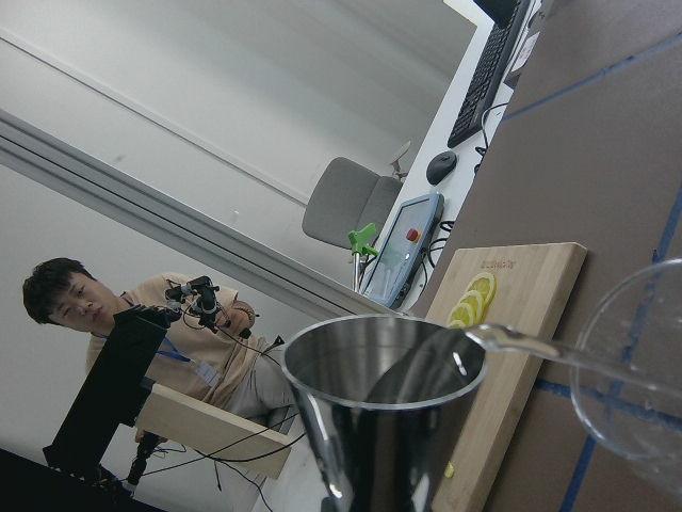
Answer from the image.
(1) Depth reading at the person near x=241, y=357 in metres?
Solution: 1.745 metres.
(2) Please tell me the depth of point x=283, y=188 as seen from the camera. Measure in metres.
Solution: 2.697 metres.
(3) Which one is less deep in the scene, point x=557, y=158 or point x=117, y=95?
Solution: Point x=557, y=158.
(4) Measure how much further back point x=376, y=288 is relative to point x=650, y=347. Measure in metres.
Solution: 1.060 metres.
